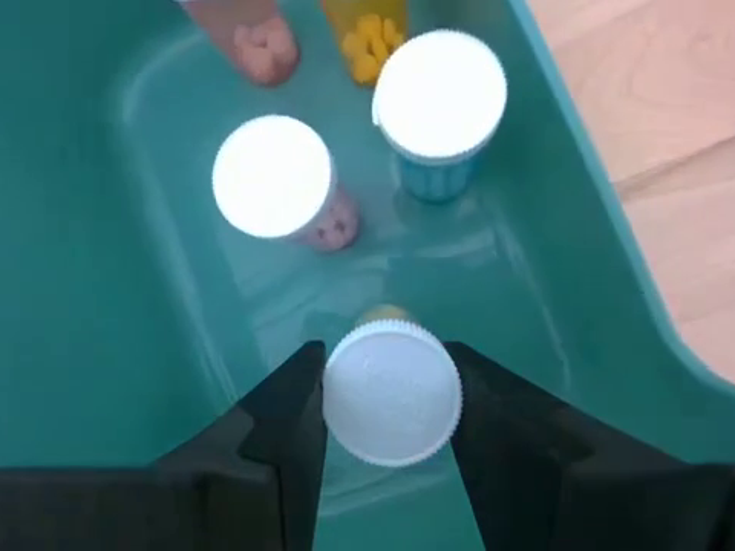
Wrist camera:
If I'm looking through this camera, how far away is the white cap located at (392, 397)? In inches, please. Its depth is about 3.6 inches.
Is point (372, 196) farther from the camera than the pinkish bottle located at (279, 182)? Yep
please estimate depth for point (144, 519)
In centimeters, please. Somewhere near 3.5 centimeters.
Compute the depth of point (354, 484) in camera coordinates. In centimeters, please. Point (354, 484) sits about 16.3 centimeters away.
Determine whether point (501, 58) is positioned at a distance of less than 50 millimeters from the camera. Nope
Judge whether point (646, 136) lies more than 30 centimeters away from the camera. Nope
